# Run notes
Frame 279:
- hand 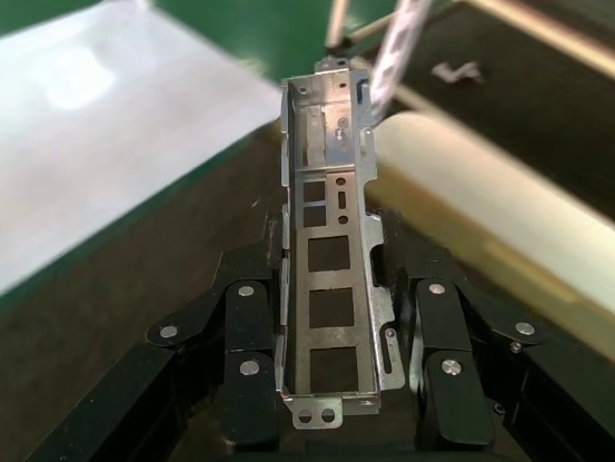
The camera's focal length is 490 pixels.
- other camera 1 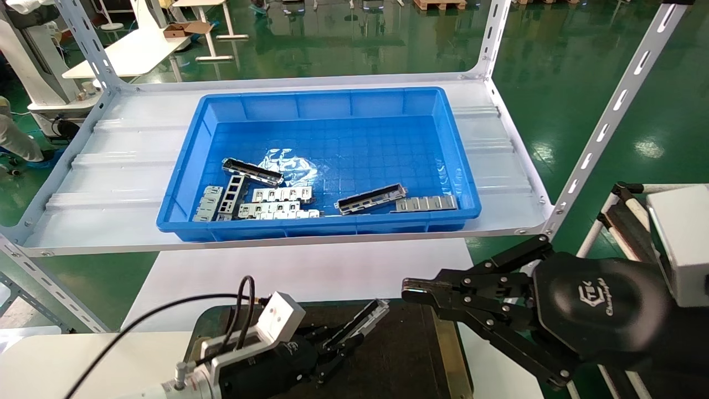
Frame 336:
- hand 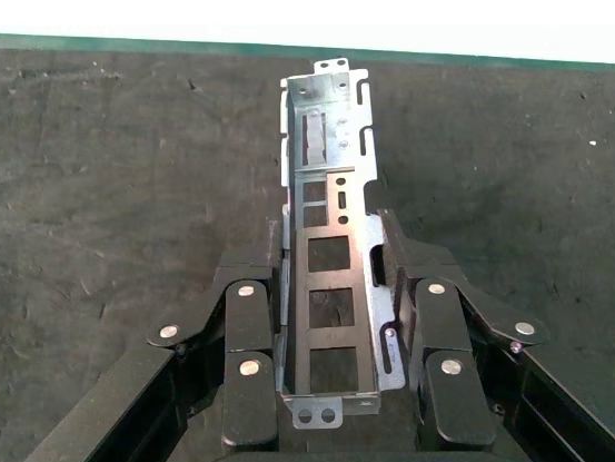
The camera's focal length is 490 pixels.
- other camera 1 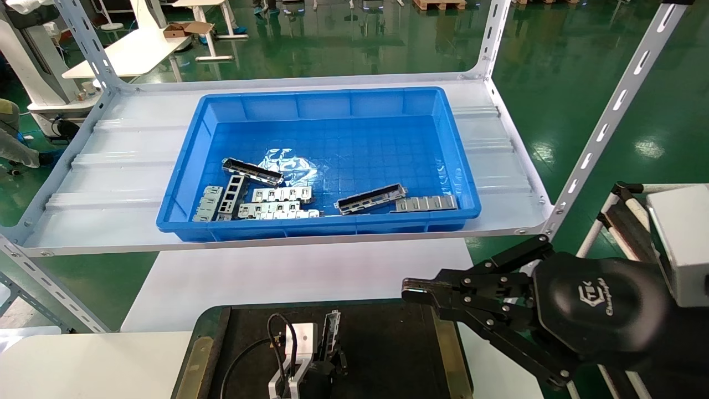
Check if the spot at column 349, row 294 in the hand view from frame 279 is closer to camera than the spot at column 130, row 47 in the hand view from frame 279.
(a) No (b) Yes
b
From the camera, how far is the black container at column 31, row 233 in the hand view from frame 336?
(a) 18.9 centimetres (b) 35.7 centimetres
a
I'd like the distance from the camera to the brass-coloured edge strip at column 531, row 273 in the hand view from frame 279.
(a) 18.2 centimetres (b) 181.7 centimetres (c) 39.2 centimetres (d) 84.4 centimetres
c
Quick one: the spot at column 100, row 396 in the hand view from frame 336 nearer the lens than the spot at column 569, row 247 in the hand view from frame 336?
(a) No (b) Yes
b
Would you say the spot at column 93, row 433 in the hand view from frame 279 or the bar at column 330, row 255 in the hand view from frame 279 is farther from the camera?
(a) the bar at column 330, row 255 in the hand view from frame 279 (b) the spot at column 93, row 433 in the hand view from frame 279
a
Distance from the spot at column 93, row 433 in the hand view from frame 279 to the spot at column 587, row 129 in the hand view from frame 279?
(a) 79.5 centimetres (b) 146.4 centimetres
b
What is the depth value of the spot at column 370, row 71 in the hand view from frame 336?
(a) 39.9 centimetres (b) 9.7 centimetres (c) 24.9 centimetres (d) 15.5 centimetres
c
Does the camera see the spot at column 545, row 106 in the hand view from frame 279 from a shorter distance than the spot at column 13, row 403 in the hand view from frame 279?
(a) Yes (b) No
b
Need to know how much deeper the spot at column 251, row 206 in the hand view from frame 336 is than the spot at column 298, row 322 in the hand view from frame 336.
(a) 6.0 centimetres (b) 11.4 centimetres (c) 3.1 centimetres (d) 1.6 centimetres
a
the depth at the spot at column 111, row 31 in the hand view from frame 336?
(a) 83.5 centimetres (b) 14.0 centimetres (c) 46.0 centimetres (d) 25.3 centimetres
d
